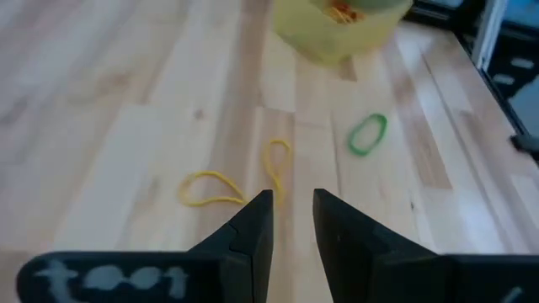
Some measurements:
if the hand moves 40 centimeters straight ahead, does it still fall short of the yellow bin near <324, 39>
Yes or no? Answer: No.
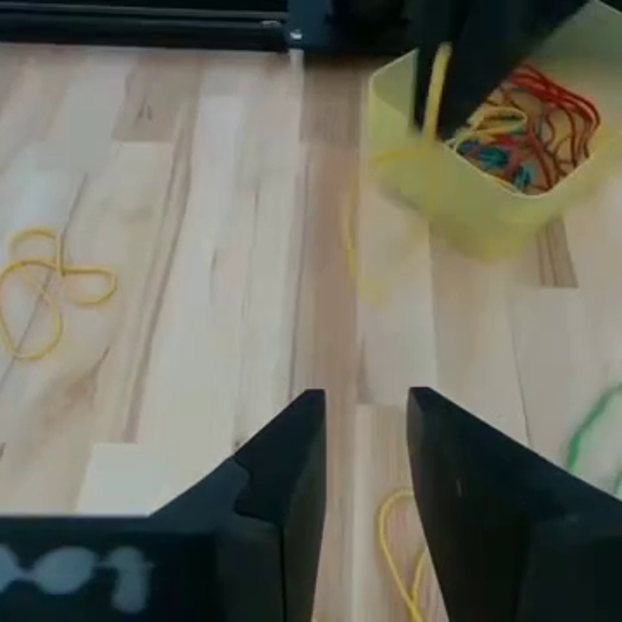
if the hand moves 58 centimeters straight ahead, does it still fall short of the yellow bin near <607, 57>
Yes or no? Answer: No.
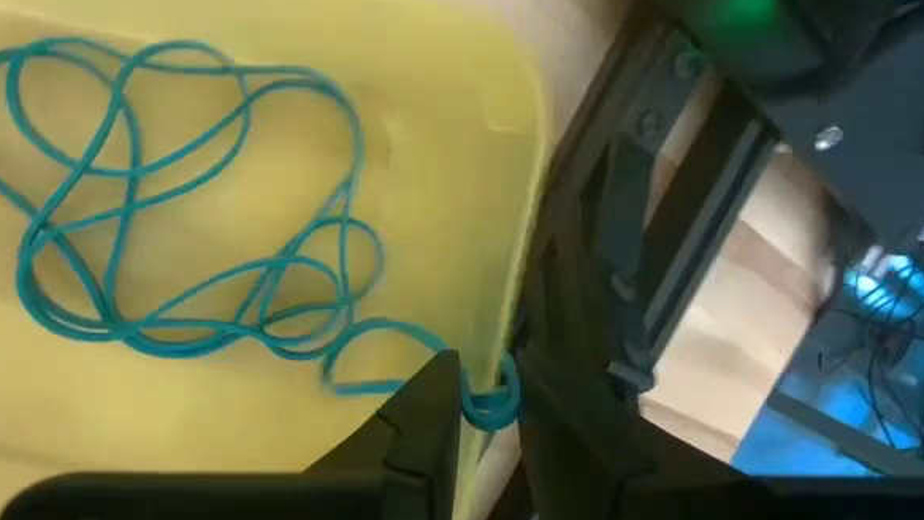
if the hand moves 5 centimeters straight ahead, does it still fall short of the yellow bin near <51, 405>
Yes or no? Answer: No.
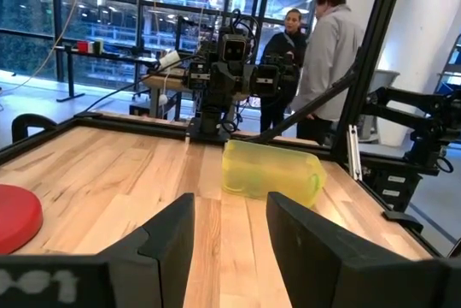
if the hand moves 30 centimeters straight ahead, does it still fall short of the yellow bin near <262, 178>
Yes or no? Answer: Yes.
